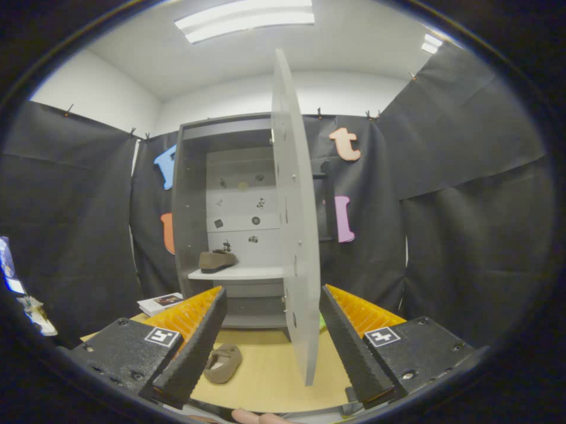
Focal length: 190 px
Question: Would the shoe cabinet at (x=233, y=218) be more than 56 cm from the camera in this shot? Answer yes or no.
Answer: yes

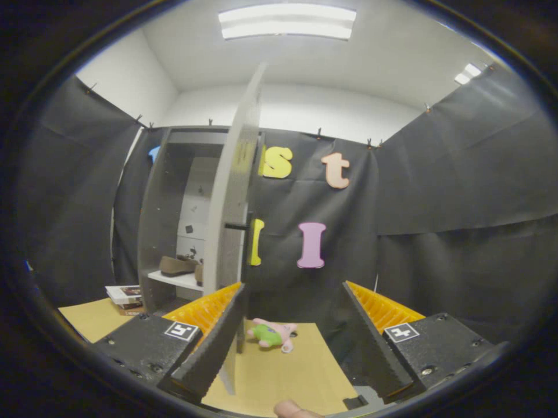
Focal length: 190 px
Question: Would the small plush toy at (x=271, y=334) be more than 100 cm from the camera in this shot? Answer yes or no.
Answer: no

